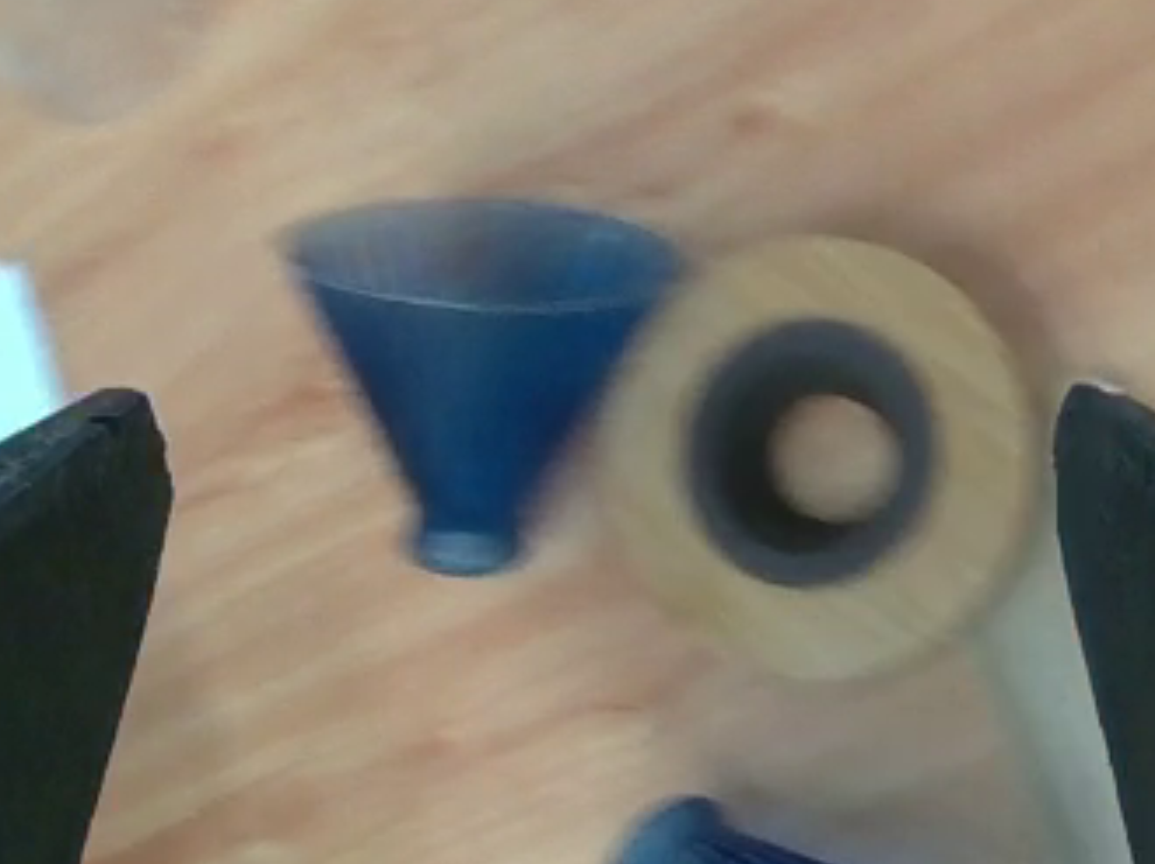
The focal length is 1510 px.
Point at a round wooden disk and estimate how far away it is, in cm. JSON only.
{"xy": [845, 627], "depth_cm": 32.9}
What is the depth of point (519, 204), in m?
0.385
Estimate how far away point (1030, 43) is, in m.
0.363
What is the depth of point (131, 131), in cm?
47.7
